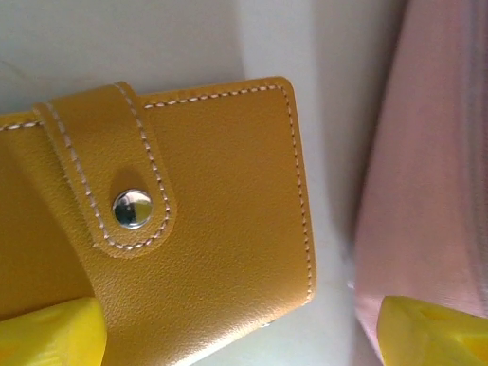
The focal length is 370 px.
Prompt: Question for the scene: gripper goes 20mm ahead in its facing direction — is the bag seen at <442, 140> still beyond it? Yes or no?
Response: yes

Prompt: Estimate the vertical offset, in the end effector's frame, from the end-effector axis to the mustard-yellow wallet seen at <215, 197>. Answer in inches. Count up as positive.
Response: 0.9

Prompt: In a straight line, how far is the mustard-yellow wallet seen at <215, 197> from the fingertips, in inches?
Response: 1.2

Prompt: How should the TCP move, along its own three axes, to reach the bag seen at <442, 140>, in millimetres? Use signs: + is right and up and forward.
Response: (64, 32, 41)

